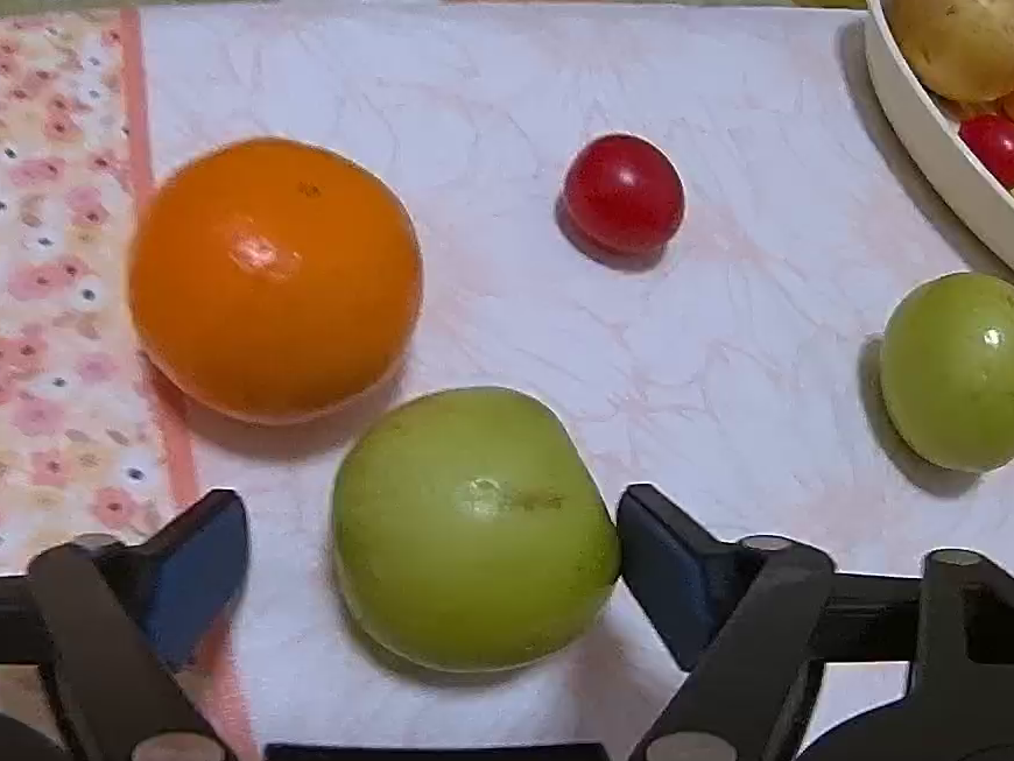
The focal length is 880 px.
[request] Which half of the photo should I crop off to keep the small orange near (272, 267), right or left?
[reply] right
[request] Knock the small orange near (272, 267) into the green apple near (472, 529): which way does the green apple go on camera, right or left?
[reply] right
